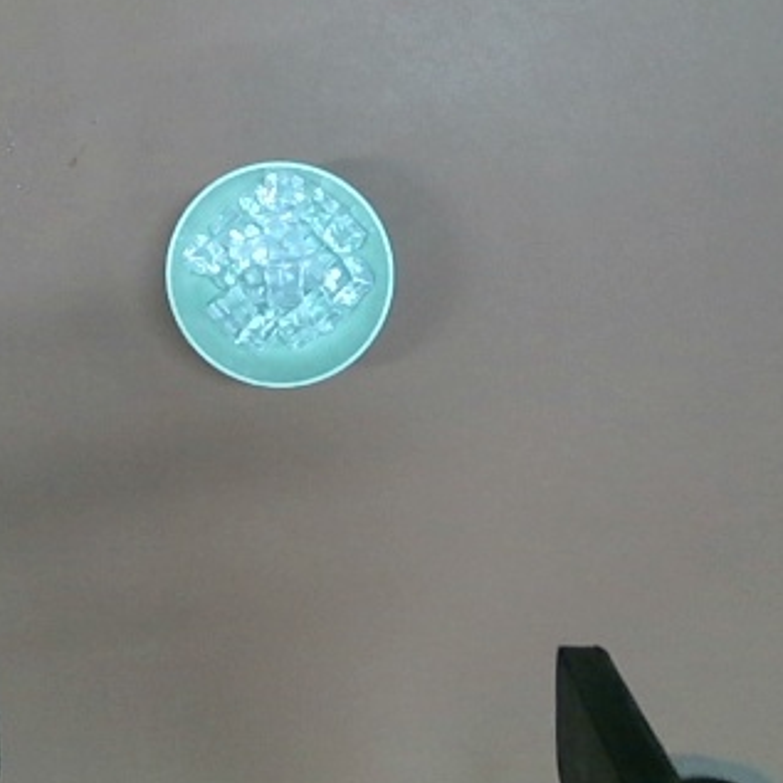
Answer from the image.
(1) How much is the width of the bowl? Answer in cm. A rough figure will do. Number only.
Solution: 14
